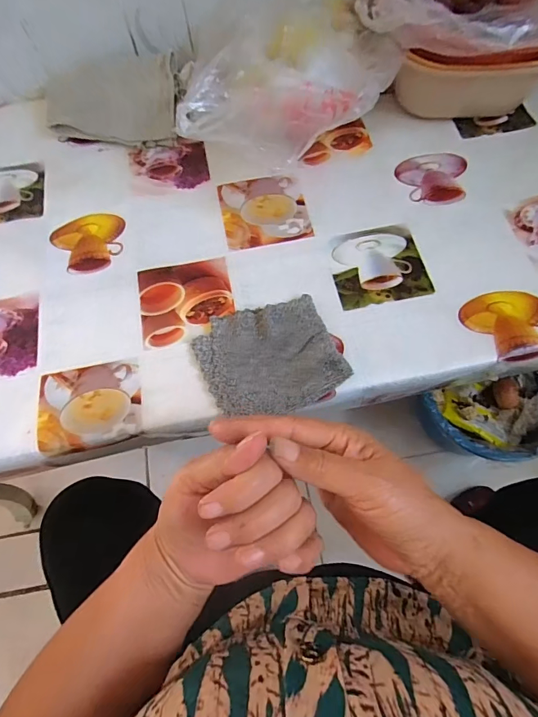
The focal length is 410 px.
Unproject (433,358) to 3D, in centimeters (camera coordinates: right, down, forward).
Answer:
(15.8, 0.0, 39.5)

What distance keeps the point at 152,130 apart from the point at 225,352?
0.327m

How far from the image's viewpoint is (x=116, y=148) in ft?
1.745

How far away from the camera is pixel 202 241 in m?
0.470

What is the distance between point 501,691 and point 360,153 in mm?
523

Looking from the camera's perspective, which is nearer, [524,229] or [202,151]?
[524,229]

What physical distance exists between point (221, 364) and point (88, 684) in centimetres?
25.1

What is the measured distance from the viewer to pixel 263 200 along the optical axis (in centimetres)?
49.0

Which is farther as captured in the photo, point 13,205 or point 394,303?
point 13,205

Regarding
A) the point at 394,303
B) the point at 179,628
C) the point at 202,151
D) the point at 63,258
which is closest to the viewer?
the point at 179,628

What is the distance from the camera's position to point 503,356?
395 mm

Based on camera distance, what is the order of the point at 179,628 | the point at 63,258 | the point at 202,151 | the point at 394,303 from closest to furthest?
the point at 179,628 < the point at 394,303 < the point at 63,258 < the point at 202,151

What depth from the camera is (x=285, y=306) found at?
415 mm

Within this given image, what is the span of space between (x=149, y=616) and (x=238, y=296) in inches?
11.52

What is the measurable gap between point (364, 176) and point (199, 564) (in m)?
0.452

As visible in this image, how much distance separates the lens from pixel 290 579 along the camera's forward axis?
0.381 meters

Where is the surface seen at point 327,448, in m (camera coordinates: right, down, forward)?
(0.036, 0.056, 0.255)

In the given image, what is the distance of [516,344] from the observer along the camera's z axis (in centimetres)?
39.6

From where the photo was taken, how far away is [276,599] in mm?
351

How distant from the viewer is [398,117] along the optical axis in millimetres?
537

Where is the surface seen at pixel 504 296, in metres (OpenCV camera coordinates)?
(0.240, -0.063, 0.418)

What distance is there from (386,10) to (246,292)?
0.328 metres

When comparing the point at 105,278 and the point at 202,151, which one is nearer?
the point at 105,278
